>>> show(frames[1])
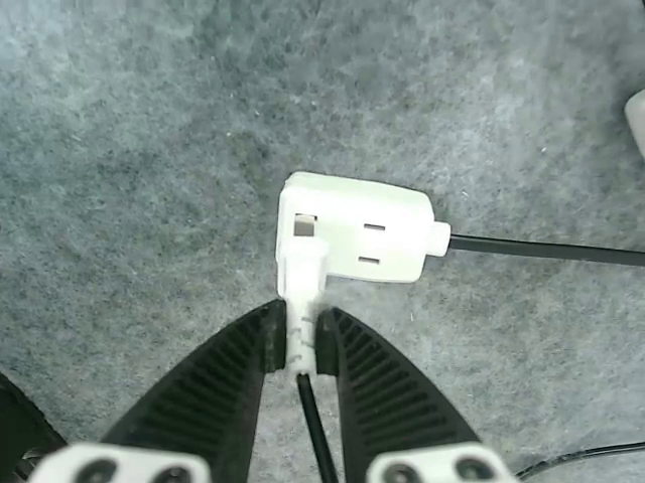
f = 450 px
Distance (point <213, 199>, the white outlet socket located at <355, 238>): 5.3 cm.
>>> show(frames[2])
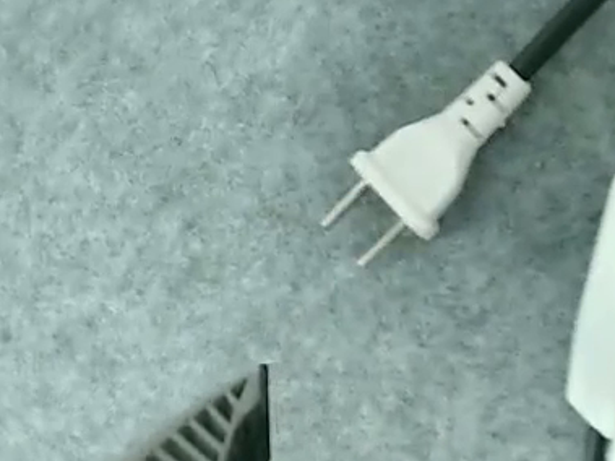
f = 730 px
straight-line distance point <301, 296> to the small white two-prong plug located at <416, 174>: 4.4 cm.
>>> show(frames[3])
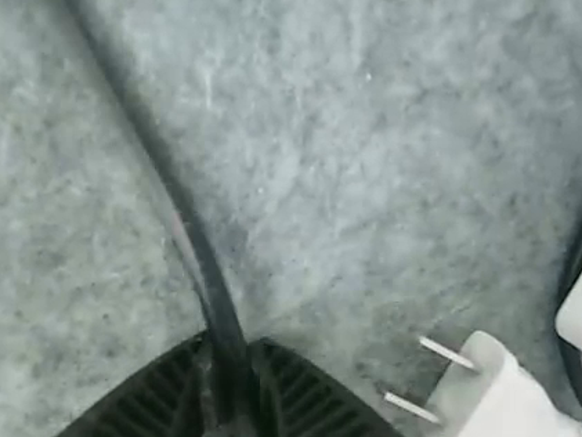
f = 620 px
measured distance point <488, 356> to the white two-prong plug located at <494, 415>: 1.3 cm.
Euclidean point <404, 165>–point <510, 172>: 2.2 cm.
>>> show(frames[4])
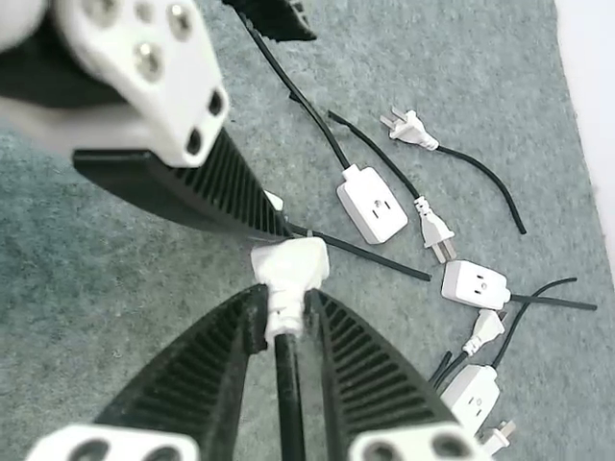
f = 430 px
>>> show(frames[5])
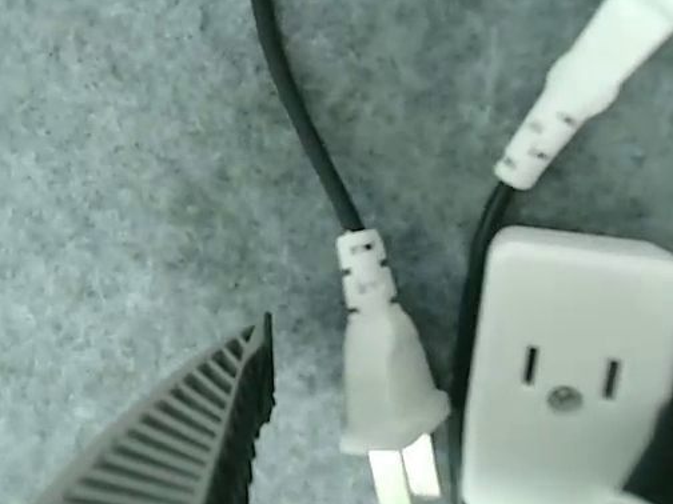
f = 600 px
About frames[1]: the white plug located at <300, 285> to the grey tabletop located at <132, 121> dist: 7.7 cm.
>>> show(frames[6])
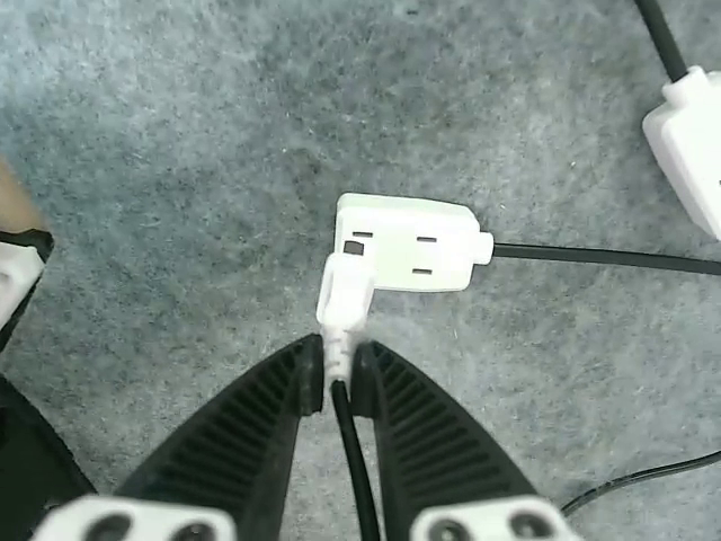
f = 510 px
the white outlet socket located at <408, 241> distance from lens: 17.2 cm.
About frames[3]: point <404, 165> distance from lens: 11.7 cm.
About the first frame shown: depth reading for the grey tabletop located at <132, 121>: 14.8 cm.
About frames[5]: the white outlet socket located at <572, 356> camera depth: 9.8 cm.
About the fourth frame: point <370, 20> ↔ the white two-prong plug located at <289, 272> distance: 28.3 cm.
